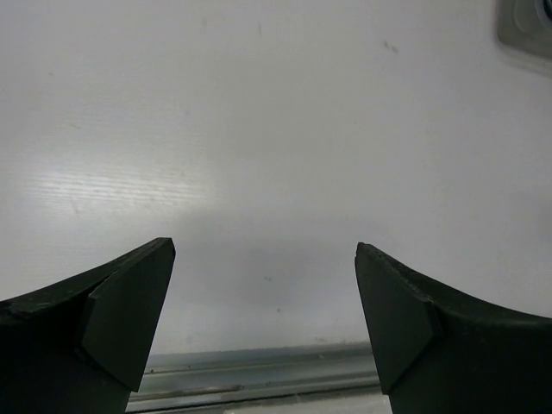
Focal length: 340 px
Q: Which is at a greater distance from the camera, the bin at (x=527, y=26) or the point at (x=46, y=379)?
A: The bin at (x=527, y=26).
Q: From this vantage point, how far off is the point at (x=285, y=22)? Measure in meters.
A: Approx. 0.408 meters.
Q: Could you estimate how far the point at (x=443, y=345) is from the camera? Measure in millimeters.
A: Approx. 71 millimeters.
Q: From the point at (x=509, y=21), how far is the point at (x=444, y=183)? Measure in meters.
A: Approx. 0.264 meters.
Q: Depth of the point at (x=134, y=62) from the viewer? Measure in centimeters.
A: Approx. 36.5 centimeters.
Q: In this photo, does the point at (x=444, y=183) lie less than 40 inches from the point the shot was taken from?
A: Yes.
